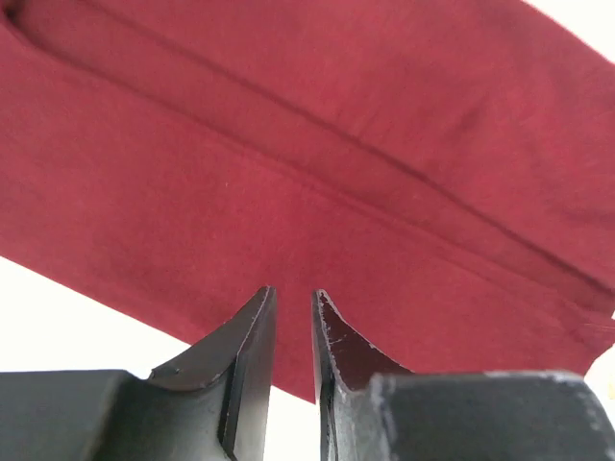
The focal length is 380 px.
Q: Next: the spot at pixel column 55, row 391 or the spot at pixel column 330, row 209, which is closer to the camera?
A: spot at pixel column 55, row 391
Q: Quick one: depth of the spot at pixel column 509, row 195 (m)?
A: 0.206
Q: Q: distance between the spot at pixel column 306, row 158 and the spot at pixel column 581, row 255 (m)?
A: 0.166
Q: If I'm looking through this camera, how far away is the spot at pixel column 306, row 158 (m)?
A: 0.202
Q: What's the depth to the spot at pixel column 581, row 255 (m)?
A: 0.211
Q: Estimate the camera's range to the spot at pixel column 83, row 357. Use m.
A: 0.215
